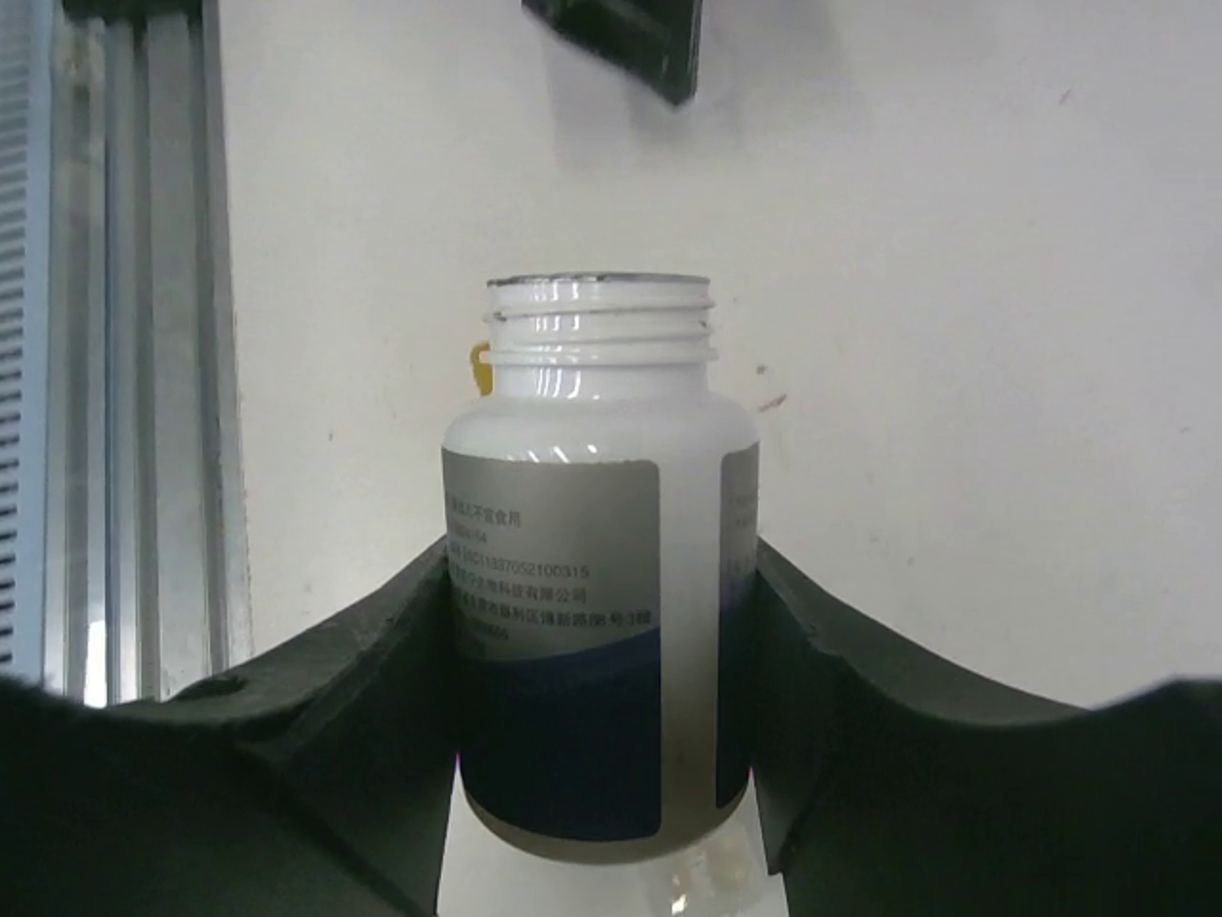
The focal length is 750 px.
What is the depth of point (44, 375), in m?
0.343
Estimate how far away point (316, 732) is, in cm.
6.9
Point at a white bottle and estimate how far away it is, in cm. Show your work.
Pixel: (600, 476)
Endpoints: (600, 274), (600, 860)
Apparent size = 860 - 274 = 586 px
True size ≈ 8.3 cm
Depth = focal length × true size / apparent size = 750 × 8.3 / 586 = 10.6 cm
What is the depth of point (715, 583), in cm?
10.6
